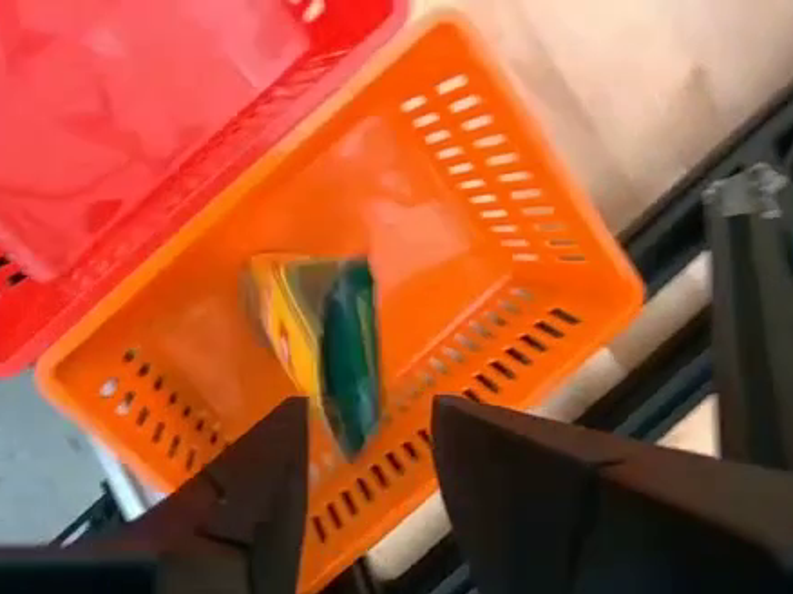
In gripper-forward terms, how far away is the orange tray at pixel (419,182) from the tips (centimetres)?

Looks like 13.1 centimetres.

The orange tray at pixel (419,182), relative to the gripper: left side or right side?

Looks like right.

